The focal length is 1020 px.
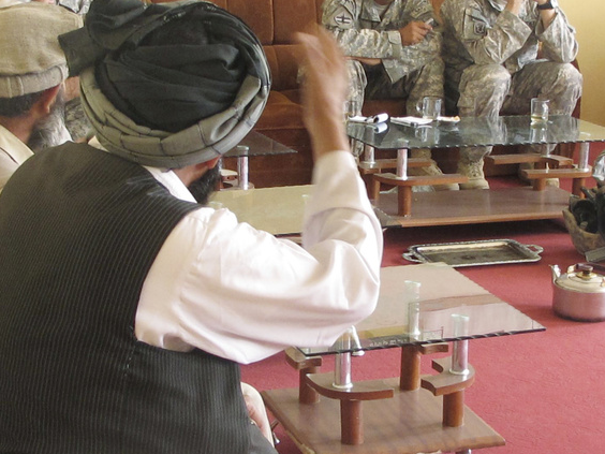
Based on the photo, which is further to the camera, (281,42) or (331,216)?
(281,42)

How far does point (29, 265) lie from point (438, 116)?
3646 mm

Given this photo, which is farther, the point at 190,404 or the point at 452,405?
the point at 452,405

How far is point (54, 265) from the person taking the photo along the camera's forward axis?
118 cm

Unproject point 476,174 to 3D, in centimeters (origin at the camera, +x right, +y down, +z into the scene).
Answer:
(83, -25, 483)

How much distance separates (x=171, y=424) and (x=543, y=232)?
341cm

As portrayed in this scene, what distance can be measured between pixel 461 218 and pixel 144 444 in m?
3.13

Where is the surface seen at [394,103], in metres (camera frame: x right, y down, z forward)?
(0.47, -0.63, 5.24)

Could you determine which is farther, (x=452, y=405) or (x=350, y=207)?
(x=452, y=405)

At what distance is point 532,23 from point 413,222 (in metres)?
1.53

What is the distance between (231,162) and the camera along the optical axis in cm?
487

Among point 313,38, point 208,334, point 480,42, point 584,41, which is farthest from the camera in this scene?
point 584,41

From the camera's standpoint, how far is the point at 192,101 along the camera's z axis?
122 cm

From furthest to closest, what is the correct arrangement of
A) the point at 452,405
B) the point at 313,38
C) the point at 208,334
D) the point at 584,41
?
the point at 584,41 > the point at 452,405 > the point at 313,38 > the point at 208,334

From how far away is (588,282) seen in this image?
10.9 ft

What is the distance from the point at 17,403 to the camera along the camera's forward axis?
3.94 feet

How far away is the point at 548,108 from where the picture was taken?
16.0 ft

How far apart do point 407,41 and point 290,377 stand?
8.45 ft

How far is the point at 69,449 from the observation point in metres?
1.18

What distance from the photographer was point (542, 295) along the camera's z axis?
3613 mm

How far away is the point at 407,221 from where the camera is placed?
4118mm

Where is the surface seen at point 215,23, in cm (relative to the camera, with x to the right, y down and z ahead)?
(-11, -25, 127)

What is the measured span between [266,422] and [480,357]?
4.71 feet
